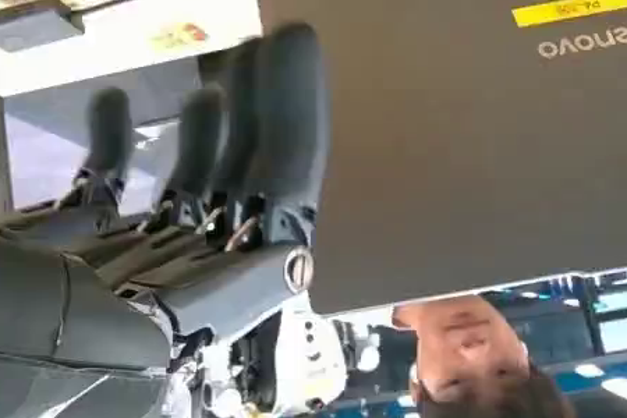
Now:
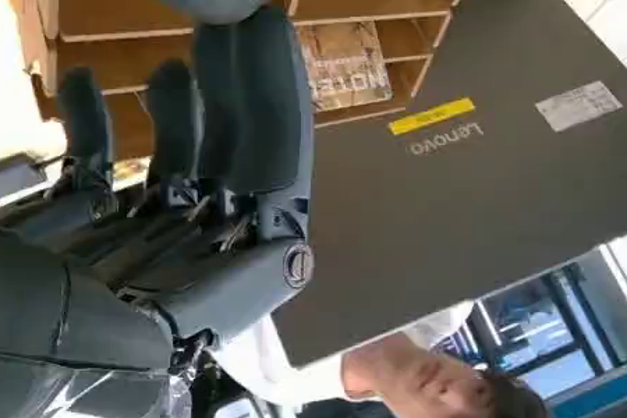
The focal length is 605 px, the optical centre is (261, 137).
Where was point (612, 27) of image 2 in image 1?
out of view
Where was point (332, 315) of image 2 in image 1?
[378, 256]
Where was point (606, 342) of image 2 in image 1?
out of view
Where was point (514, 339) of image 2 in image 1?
[617, 282]
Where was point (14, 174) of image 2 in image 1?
[41, 18]
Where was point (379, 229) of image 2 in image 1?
[468, 152]
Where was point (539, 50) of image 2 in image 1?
out of view
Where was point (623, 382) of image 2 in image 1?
out of view
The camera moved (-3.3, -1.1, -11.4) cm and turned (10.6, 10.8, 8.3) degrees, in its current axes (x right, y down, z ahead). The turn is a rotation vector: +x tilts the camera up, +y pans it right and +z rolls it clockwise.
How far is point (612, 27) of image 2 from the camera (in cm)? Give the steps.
In image 1: out of view, so can't triangulate
Depth ≈ 72.1 cm
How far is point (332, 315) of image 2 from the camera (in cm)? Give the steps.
In image 1: (378, 256)
Lens distortion: small
With the camera's turn undone = (378, 256) rotated by (-10.6, -10.8, -8.3) degrees = (290, 363)
Shift in y = 363 - 315 = 48 px
Pixels from centre = 363 - 137 = 226 px
Depth = (focal length · move down - pixels from centre · move ahead) / shift = (605 · (-1.1) - 226 · (-11.4)) / 48 = (-665.5 - (-2576.4)) / 48 = 1910.9 / 48 = 39.8 cm
